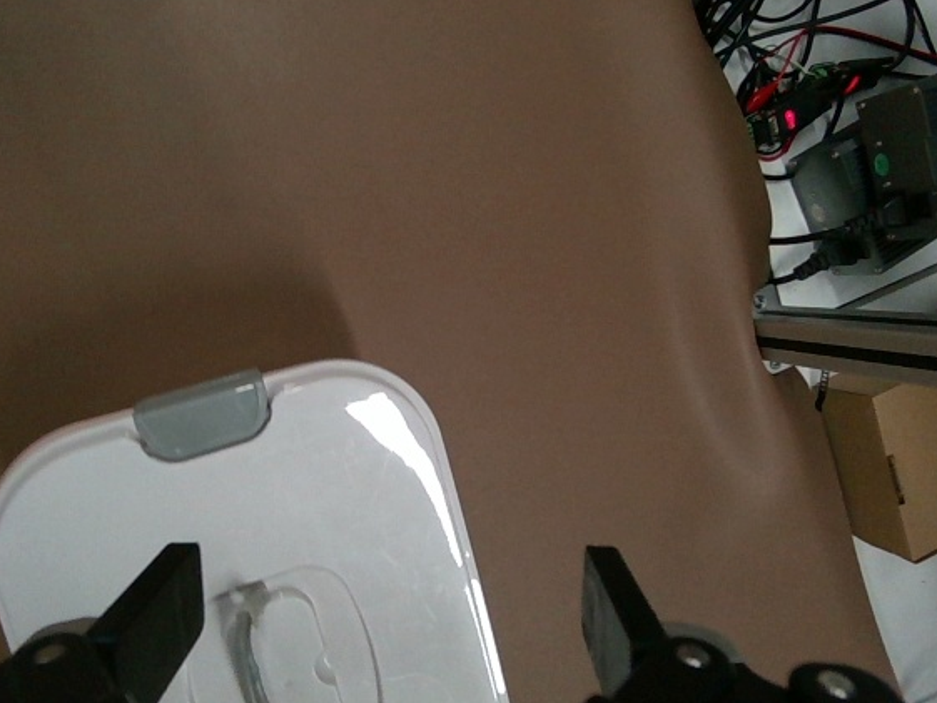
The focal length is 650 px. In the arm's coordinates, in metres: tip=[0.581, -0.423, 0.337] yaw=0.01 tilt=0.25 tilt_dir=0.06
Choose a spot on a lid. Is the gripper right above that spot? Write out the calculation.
Lid: pixel (309, 480)
Going straight down, the gripper lands at: (326, 428)
Offset right in the image ≈ -0.009 m
Offset up in the image ≈ -0.028 m
Image right, in the arm's axes = (cos(yaw), sin(yaw)) = (cos(0.01), sin(0.01)) = (1.000, 0.010)
Image up, in the arm's axes = (-sin(yaw), cos(yaw)) = (-0.010, 1.000)
Move = offset right · image right + offset up · image up = -0.009 · (1.000, 0.010) + (-0.028) · (-0.010, 1.000) = (-0.009, -0.028) m
Goal = tip + move = (0.581, -0.423) + (-0.009, -0.028) = (0.572, -0.451) m
Distance to move = √((-0.009)² + (-0.028)²) = 0.029 m
Lined up (within 0.02 m)? 0.029 ≥ 0.02, so no
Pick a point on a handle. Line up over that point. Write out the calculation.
Handle: pixel (286, 648)
Going straight down, the gripper lands at: (326, 428)
Offset right in the image ≈ -0.026 m
Offset up in the image ≈ -0.124 m
Image right, in the arm's axes = (cos(yaw), sin(yaw)) = (cos(0.01), sin(0.01)) = (1.000, 0.010)
Image up, in the arm's axes = (-sin(yaw), cos(yaw)) = (-0.010, 1.000)
Move = offset right · image right + offset up · image up = -0.026 · (1.000, 0.010) + (-0.124) · (-0.010, 1.000) = (-0.025, -0.124) m
Goal = tip + move = (0.581, -0.423) + (-0.025, -0.124) = (0.556, -0.547) m
Distance to move = √((-0.025)² + (-0.124)²) = 0.126 m
Lined up before moving (within 0.02 m)? 0.126 ≥ 0.02, so no
